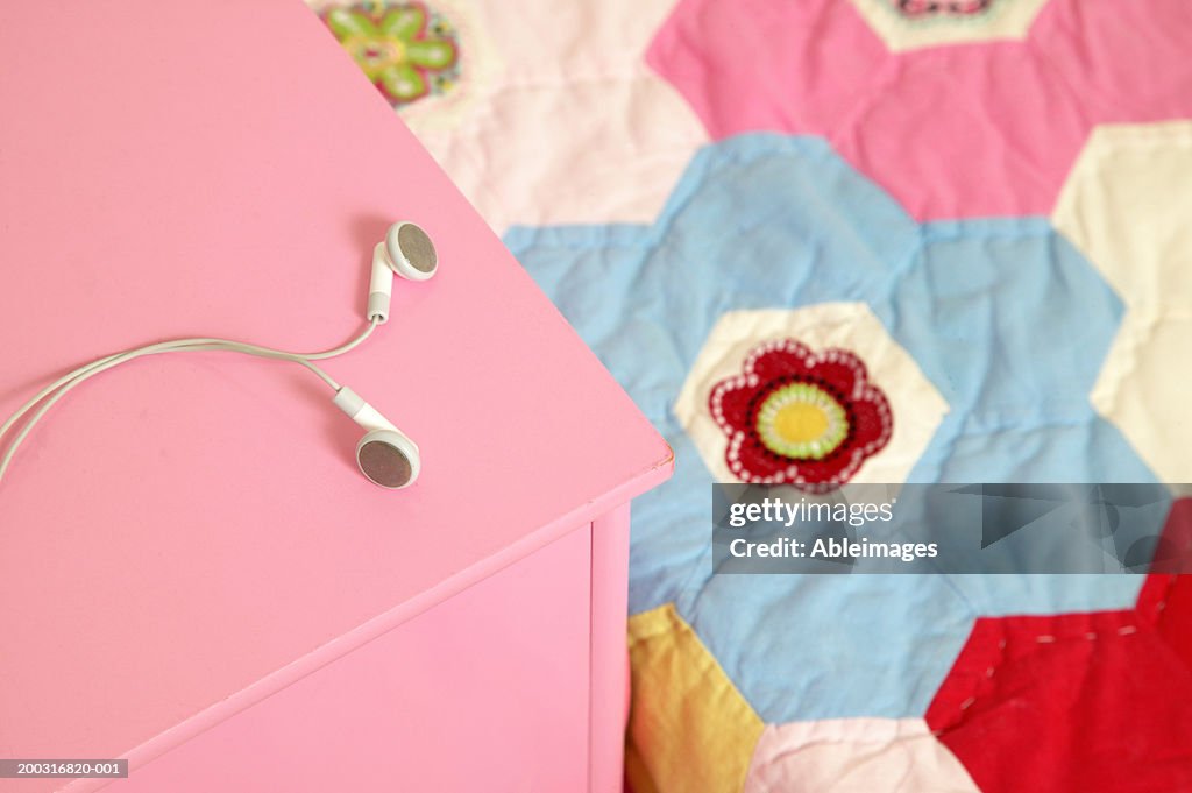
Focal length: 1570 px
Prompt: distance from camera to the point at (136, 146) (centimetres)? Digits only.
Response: 47.6

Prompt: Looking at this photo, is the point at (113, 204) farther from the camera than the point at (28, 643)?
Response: yep

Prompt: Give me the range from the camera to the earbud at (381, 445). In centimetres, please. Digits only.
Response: 40.6

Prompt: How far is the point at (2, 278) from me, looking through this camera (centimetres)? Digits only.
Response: 44.6

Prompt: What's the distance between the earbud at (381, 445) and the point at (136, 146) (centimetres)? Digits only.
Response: 14.0

